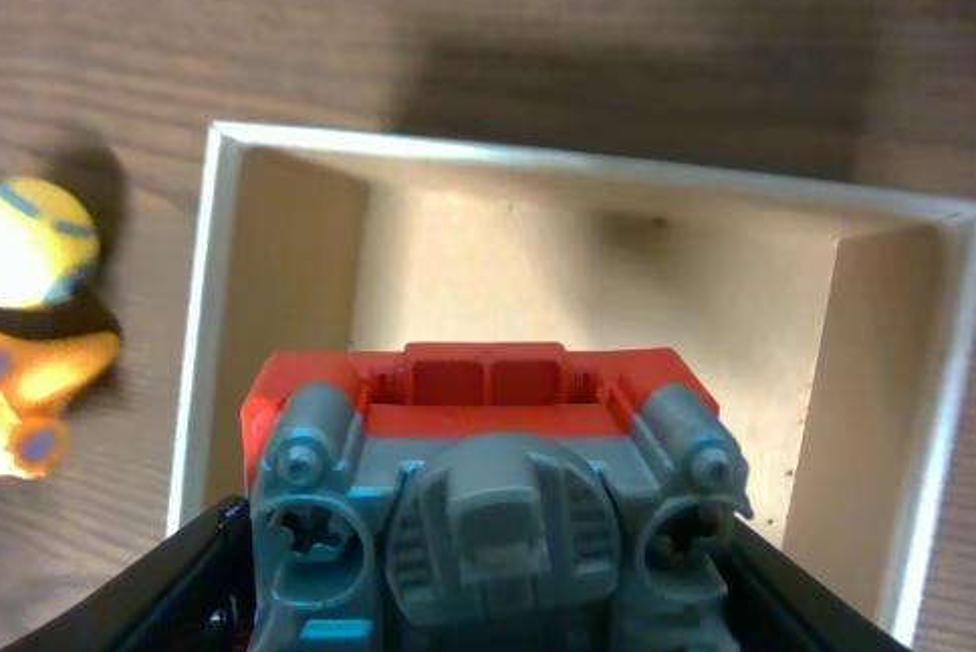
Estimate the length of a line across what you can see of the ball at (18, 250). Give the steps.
Actual size ~ 5.7 cm
Edges: (18, 178), (18, 307)
Size in pixels = 307 - 178 = 129 px
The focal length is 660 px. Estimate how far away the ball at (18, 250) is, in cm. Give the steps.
Distance from the camera = focal length * actual size / size in pixels = 660 * 5.7 / 129 = 29.2 cm
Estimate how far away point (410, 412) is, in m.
0.09
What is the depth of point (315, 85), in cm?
28.5
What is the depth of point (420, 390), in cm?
9.8
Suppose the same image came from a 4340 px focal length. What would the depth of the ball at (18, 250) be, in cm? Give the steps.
Distance from the camera = focal length * actual size / size in pixels = 4340 * 5.7 / 129 = 191.8 cm
